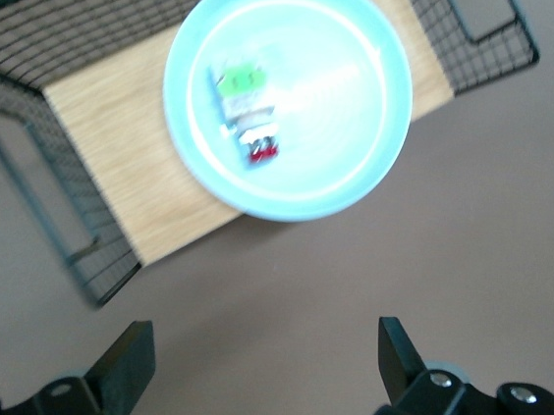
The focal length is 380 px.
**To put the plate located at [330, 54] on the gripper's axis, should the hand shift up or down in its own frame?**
up

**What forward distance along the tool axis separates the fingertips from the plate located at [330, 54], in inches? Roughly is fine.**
6 inches

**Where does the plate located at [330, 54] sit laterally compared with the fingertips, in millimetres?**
40 millimetres right

